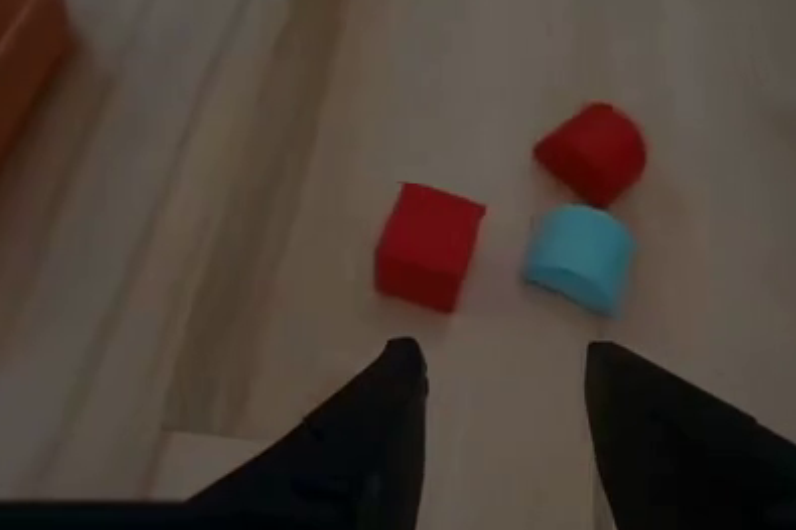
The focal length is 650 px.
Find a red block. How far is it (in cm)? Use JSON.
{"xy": [591, 150], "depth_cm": 25.6}
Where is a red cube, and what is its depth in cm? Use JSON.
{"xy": [426, 246], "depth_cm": 21.4}
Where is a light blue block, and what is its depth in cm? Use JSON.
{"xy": [579, 256], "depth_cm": 23.3}
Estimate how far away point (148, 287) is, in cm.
22.8
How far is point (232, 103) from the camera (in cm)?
27.3
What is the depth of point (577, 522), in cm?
20.5
